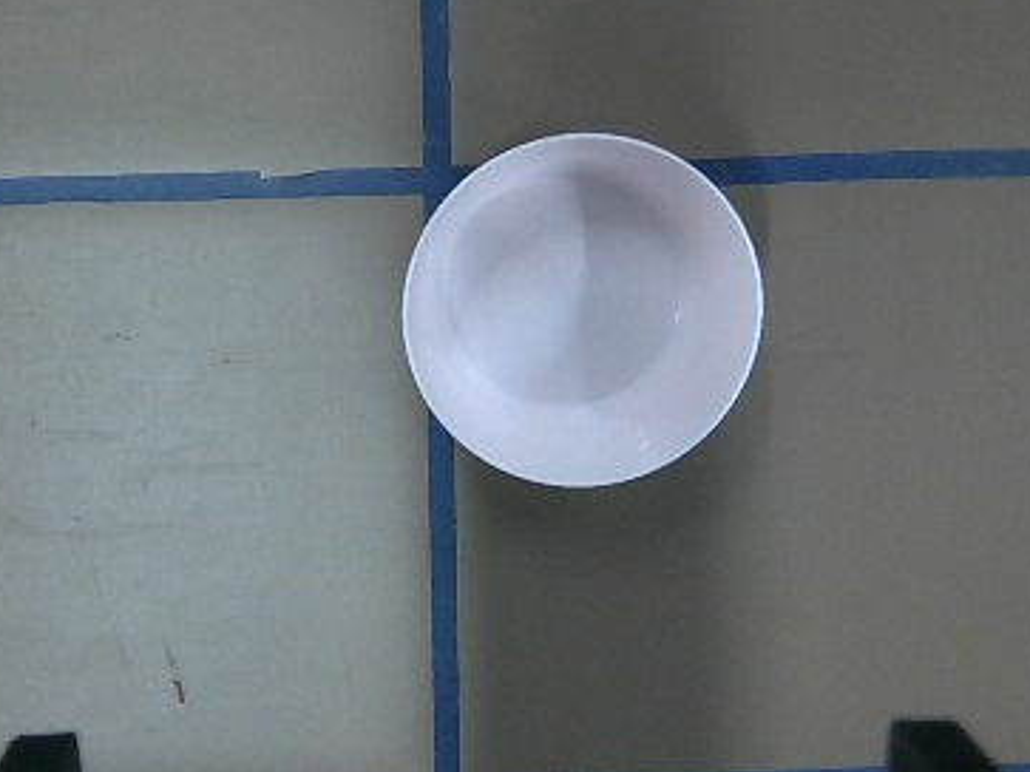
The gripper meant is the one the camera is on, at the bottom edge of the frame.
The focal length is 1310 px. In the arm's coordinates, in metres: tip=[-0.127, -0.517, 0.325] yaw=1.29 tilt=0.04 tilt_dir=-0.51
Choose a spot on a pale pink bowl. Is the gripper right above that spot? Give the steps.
Pale pink bowl: at (580, 307)
Going straight down, the gripper lands at: (418, 321)
Gap right in the picture: about 0.060 m
Gap up in the picture: about 0.001 m
Picture right, in the arm's axes = (cos(yaw), sin(yaw)) = (cos(1.29), sin(1.29)) = (0.277, 0.961)
Picture up, in the arm's axes = (-sin(yaw), cos(yaw)) = (-0.961, 0.277)
Move = gap right * picture right + gap up * picture up = 0.060 * (0.277, 0.961) + 0.001 * (-0.961, 0.277) = (0.016, 0.058) m
New position = tip + move = (-0.127, -0.517) + (0.016, 0.058) = (-0.111, -0.459) m
Length of the move = sqrt(0.016^2 + 0.058^2) = 0.060 m
Lined up (within 0.02 m)? 0.060 >= 0.02, so no
